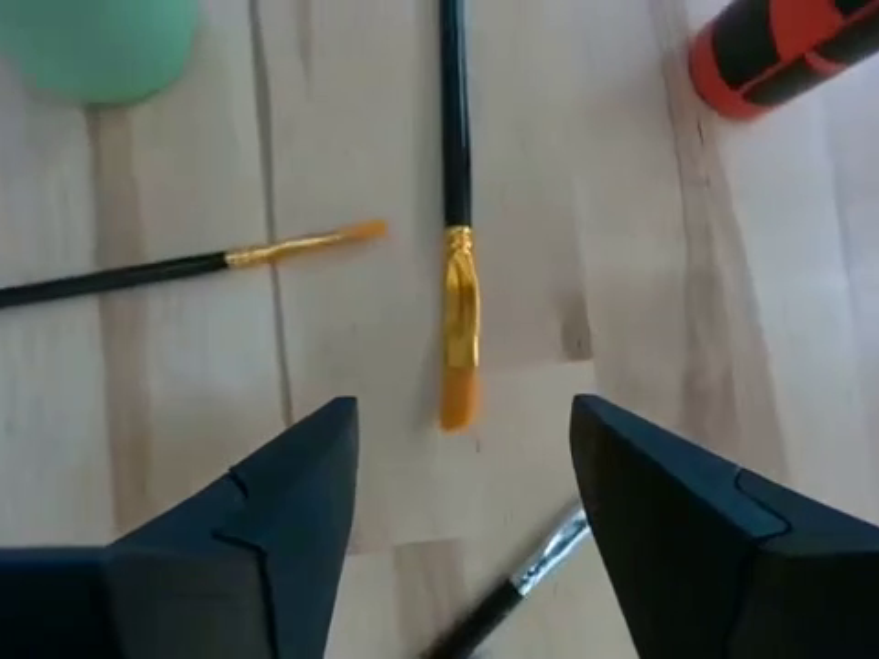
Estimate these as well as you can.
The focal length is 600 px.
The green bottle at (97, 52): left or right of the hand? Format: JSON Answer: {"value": "left"}
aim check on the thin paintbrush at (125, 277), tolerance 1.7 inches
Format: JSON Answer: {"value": false}
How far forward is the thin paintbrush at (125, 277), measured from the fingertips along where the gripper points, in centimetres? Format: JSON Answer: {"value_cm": 4.9}
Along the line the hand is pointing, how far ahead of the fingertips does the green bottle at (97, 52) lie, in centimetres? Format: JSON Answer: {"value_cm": 4.8}
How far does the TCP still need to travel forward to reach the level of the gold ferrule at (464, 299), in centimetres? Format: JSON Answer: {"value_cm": 6.0}
